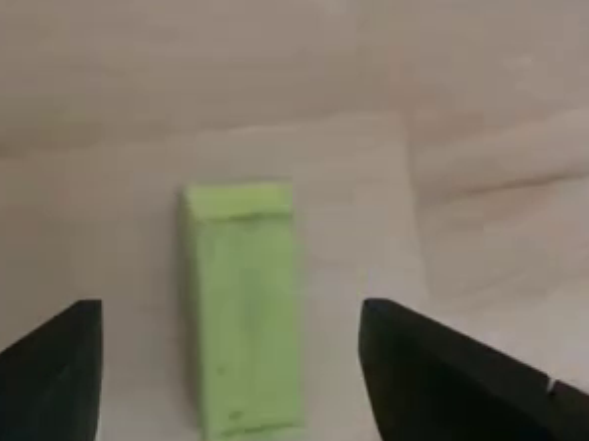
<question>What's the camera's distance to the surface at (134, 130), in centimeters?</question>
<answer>Looks like 11.8 cm.</answer>
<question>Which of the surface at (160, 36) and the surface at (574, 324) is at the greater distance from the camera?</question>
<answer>That would be the surface at (574, 324).</answer>
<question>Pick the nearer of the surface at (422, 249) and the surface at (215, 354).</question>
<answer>the surface at (215, 354)</answer>
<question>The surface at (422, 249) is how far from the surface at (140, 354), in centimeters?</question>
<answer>6.5 cm or so.</answer>
